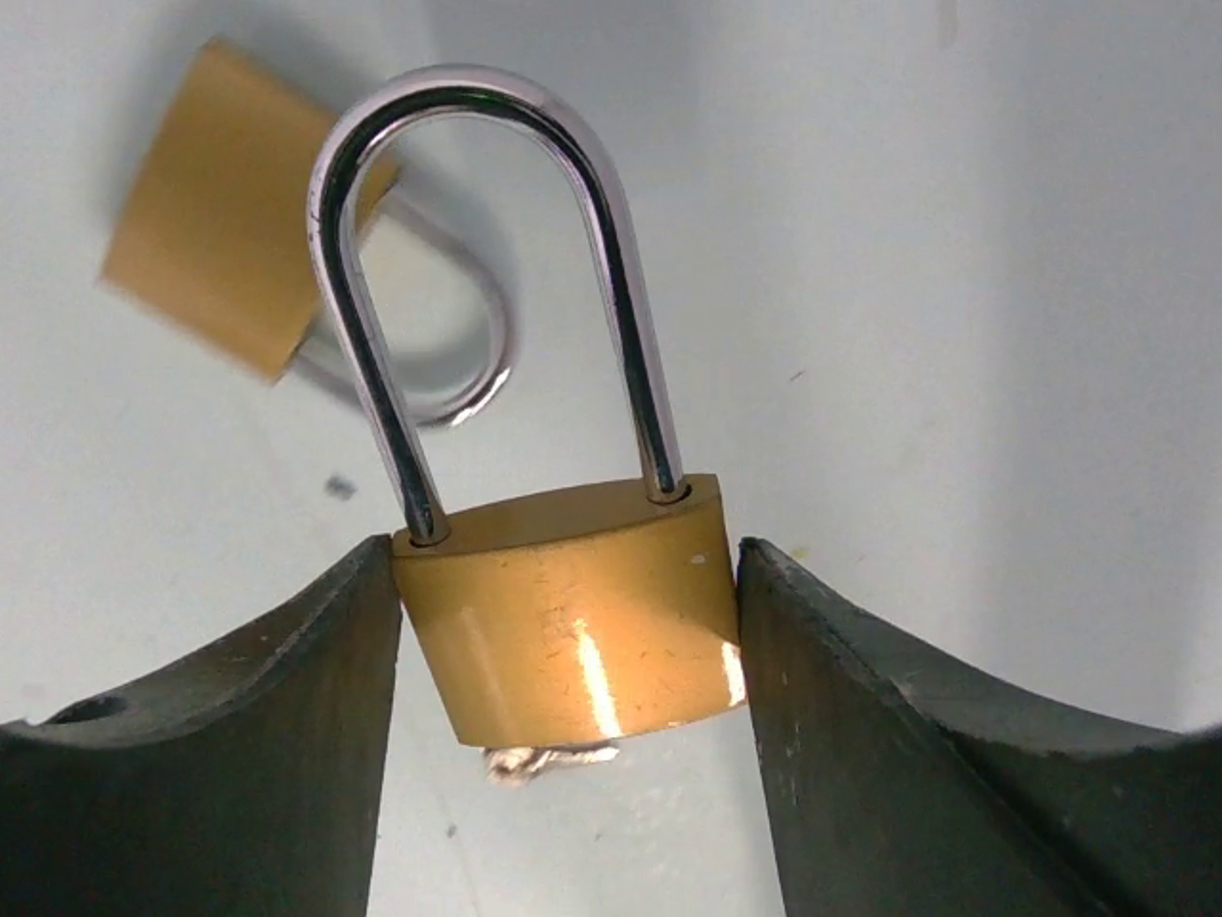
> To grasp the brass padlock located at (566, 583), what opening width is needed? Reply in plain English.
From the image, the width of the brass padlock located at (566, 583) is estimated at 49 mm.
